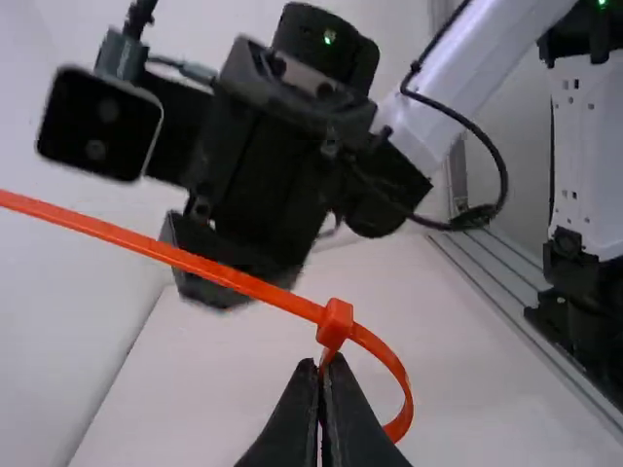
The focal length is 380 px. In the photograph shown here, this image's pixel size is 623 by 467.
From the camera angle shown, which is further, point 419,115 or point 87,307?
point 87,307

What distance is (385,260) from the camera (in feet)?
2.885

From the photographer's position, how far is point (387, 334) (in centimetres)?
63.4

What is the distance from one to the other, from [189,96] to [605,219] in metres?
0.382

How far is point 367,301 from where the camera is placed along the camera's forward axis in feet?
2.420

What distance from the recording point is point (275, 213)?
18.2cm

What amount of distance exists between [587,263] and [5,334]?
0.709 meters

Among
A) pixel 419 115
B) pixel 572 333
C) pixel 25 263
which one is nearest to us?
pixel 419 115

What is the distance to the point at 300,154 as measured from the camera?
0.176m

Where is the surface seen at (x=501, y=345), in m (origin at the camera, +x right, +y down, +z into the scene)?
(0.268, 0.160, 0.557)

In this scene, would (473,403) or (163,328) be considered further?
(163,328)

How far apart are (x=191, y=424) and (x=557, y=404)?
18.99 inches

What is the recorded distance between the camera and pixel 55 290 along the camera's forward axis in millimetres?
615

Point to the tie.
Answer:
(336, 319)

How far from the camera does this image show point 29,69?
69.8 cm

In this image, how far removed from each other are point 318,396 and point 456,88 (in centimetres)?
26.1

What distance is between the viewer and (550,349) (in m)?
0.512

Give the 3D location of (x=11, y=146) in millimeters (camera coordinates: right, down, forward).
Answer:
(-495, -146, 604)
